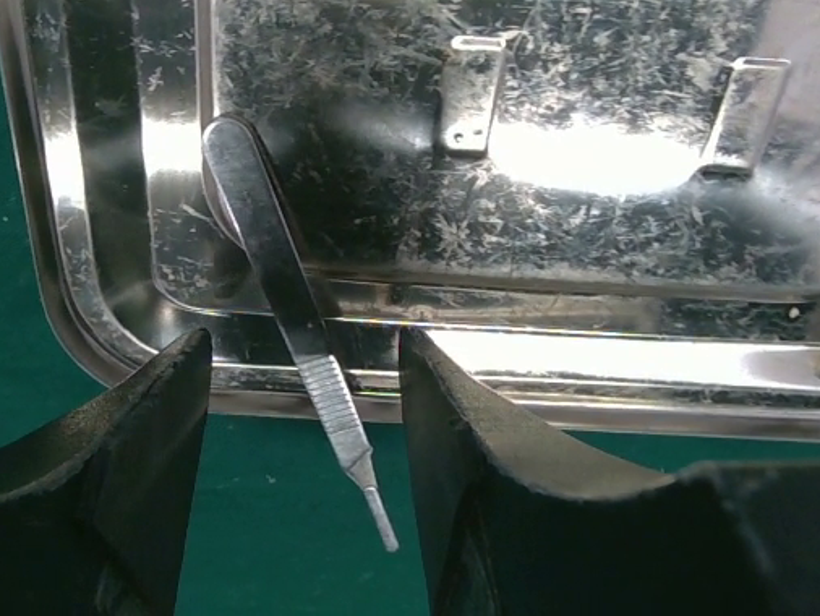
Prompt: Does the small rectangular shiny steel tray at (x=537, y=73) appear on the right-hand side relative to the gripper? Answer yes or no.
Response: yes

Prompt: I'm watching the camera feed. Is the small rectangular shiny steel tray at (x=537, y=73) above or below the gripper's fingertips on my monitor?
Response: Above.

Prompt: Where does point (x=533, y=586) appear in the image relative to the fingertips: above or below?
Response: Below.

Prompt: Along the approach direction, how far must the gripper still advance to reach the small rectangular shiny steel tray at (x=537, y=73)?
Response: 3.1 centimeters forward.

